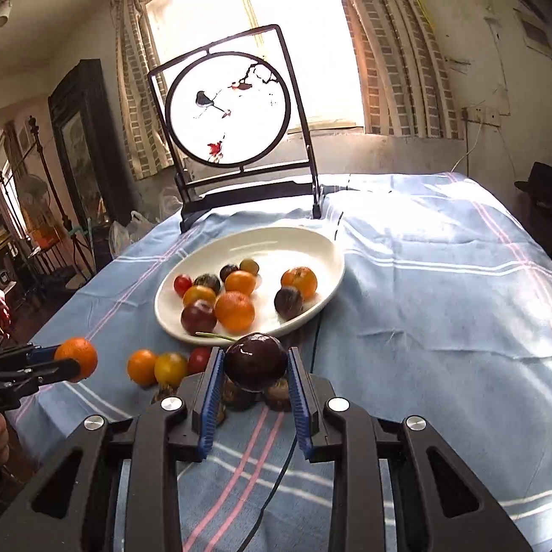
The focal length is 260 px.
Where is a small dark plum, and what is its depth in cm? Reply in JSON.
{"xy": [288, 301], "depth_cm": 27.5}
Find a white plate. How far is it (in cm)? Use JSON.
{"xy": [279, 250], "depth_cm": 41.3}
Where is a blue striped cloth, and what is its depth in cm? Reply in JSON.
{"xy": [451, 321], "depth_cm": 22.3}
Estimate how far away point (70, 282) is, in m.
2.298
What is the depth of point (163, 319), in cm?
30.1
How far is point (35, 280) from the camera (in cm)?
268.1
